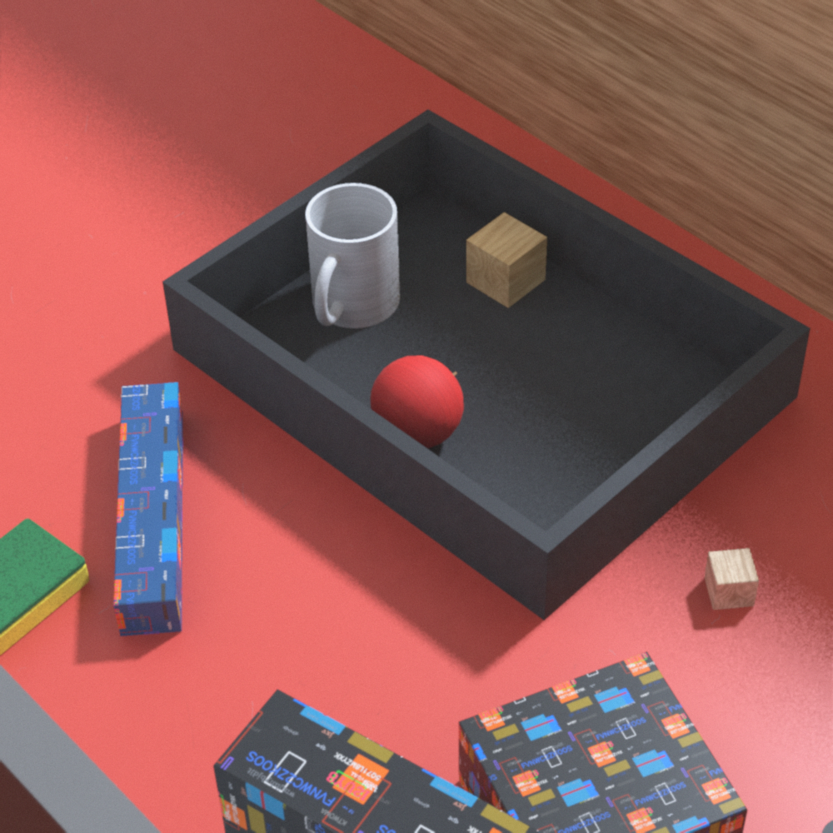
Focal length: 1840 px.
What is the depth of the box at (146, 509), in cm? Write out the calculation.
True span ≈ 4.6 cm
Opposite edges: (117, 509), (181, 509)
Apparent span = 181 − 117 = 64 px
Depth = focal length × true span / apparent span = 1840 × 4.6 / 64 = 132.2 cm
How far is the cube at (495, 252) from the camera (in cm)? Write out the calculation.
True span ≈ 7.3 cm
Opposite edges: (470, 237), (542, 281)
Apparent span = √((542 − 470)² + (281 − 237)²) = 84 px
Depth = focal length × true span / apparent span = 1840 × 7.3 / 84 = 159.9 cm
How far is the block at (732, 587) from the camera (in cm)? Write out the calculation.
True span ≈ 4.0 cm
Opposite edges: (729, 551), (734, 607)
Apparent span = √((734 − 729)² + (607 − 551)²) = 56 px
Depth = focal length × true span / apparent span = 1840 × 4.0 / 56 = 131.4 cm
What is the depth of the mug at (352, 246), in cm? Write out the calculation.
True span ≈ 11.6 cm
Opposite edges: (350, 183), (355, 327)
Apparent span = √((355 − 350)² + (327 − 183)²) = 144 px
Depth = focal length × true span / apparent span = 1840 × 11.6 / 144 = 148.2 cm
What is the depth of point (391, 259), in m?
1.473
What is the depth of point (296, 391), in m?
1.378
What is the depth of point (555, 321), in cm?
150.4
